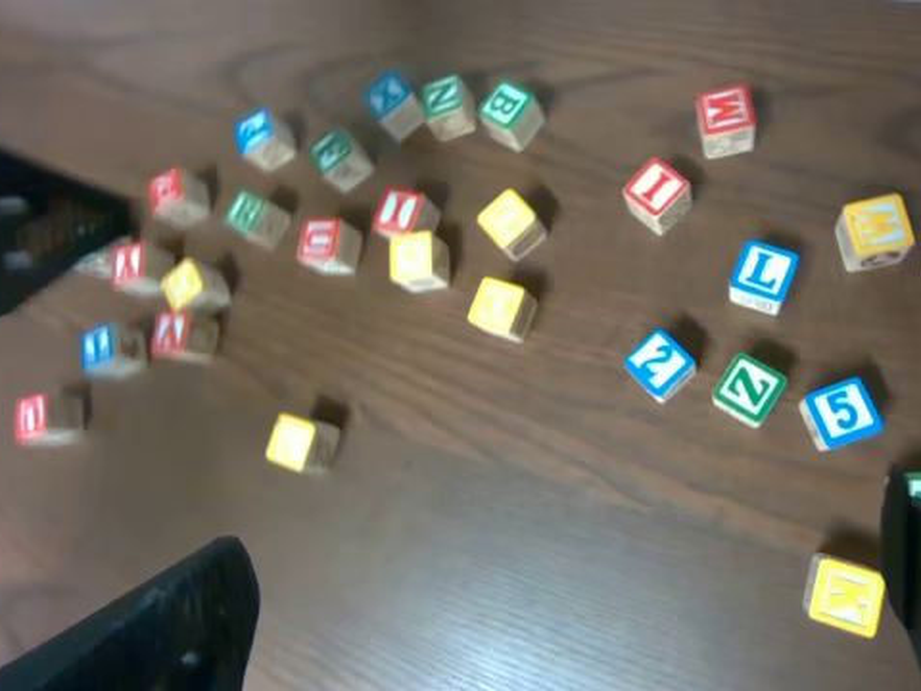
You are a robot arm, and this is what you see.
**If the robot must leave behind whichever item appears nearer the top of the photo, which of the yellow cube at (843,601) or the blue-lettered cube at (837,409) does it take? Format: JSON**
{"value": "the yellow cube"}

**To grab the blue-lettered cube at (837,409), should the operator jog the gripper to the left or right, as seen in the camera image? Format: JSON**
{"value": "right"}

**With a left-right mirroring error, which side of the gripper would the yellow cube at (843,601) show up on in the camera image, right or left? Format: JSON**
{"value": "left"}

